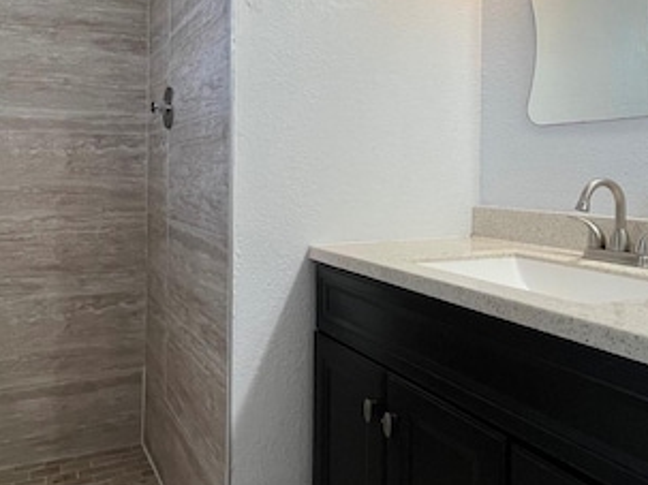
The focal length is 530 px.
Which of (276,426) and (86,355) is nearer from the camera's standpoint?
(276,426)

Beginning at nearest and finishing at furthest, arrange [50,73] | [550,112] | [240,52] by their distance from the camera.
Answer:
[240,52]
[550,112]
[50,73]

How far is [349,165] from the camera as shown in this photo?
1373 mm

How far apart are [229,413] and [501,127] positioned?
1068mm

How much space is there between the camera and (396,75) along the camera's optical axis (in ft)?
4.67

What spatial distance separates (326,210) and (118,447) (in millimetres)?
1372

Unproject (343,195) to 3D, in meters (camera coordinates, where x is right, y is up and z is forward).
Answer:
(0.04, 0.13, 1.38)

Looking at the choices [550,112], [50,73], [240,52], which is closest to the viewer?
[240,52]

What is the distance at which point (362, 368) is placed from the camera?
1.21 meters

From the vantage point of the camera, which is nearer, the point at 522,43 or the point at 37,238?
the point at 522,43

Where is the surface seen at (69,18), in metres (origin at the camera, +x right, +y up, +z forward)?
(-0.95, 0.84, 1.77)

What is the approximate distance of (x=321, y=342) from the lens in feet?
4.40

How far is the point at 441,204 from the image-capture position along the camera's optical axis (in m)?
1.54

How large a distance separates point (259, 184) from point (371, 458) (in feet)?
2.10

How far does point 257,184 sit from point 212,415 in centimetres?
61

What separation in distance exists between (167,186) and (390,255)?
0.86 metres

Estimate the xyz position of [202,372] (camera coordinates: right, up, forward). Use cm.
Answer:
(-34, -34, 146)

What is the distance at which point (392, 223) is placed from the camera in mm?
1460

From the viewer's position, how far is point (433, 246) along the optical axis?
141 centimetres

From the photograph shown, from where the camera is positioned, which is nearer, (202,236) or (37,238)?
(202,236)

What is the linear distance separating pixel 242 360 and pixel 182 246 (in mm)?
467

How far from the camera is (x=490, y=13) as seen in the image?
1.52 metres

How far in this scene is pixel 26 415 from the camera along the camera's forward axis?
1.90 metres
